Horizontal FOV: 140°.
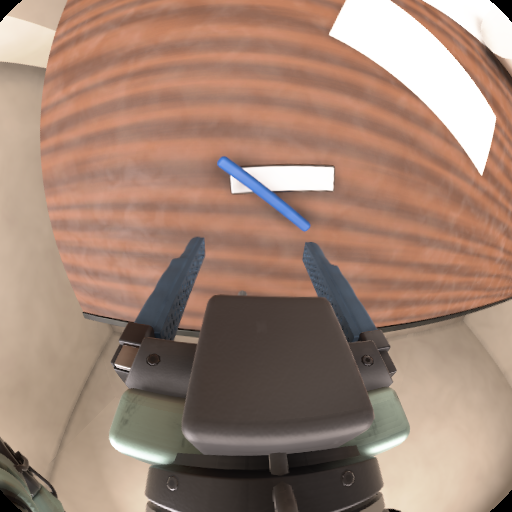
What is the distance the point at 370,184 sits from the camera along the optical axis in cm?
24.3

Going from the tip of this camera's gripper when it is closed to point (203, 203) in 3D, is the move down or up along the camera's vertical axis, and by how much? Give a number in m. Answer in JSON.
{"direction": "up", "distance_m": 0.060}

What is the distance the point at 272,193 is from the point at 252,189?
0.024 metres

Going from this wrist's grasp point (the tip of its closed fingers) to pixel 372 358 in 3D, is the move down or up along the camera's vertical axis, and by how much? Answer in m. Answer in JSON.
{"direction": "down", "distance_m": 0.040}

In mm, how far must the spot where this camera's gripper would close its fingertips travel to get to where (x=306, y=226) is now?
113

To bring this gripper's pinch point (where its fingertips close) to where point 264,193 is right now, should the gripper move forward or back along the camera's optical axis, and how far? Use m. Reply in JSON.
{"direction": "forward", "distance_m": 0.061}

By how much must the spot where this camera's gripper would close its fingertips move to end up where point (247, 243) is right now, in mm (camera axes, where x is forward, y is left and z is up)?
(112, 10, 11)

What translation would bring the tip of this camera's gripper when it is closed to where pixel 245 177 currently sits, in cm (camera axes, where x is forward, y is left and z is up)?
(4.9, 1.0, 8.0)

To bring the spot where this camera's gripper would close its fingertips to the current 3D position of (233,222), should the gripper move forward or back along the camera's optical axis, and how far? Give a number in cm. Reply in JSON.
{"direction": "forward", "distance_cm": 9.8}

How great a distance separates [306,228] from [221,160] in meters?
0.132

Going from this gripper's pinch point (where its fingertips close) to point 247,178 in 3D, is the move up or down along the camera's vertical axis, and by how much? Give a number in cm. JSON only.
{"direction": "up", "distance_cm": 7.9}

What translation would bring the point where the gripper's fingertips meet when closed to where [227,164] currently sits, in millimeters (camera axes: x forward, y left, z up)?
(39, 29, 92)

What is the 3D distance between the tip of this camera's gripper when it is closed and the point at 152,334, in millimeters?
111

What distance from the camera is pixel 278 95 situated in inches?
7.56

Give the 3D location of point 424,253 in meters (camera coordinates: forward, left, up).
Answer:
(0.295, -0.308, 0.005)

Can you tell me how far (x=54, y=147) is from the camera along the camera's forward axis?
0.190 metres

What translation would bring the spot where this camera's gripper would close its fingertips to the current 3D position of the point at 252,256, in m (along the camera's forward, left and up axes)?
(0.121, 0.004, -0.007)

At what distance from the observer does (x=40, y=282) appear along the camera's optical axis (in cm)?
73.0

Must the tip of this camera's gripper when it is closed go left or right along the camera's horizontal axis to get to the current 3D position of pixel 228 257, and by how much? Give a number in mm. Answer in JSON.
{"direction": "left", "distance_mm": 37}
